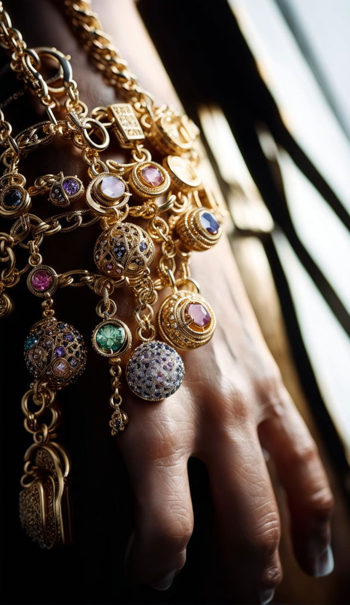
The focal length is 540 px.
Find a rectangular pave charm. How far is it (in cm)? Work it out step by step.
Position in the image: (125, 124)
Endpoints: (115, 103), (133, 142)
Size in the image = √((133 − 115)² + (142 − 103)²) = 43 px
Physical size ≈ 1.4 cm
Distance = focal length × physical size / size in the image = 540 × 1.4 / 43 = 17.6 cm
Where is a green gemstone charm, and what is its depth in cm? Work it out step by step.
Position in the image: (111, 338)
Endpoints: (91, 338), (130, 337)
Size in the image = √((130 − 91)² + (338 − 337)²) = 39 px
Physical size ≈ 1.1 cm
Distance = focal length × physical size / size in the image = 540 × 1.1 / 39 = 15.2 cm
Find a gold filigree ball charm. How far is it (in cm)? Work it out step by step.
Position in the image: (55, 353)
Endpoints: (41, 319), (68, 383)
Size in the image = √((68 − 41)² + (383 − 319)²) = 69 px
Physical size ≈ 2.0 cm
Distance = focal length × physical size / size in the image = 540 × 2.0 / 69 = 15.7 cm
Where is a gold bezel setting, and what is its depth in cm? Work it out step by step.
Position in the image: (183, 323)
Endpoints: (169, 296), (199, 346)
Size in the image = √((199 − 169)² + (346 − 296)²) = 58 px
Physical size ≈ 1.7 cm
Distance = focal length × physical size / size in the image = 540 × 1.7 / 58 = 15.8 cm
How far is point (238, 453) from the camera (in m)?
0.167
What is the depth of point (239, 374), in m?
0.180
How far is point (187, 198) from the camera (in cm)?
17.8
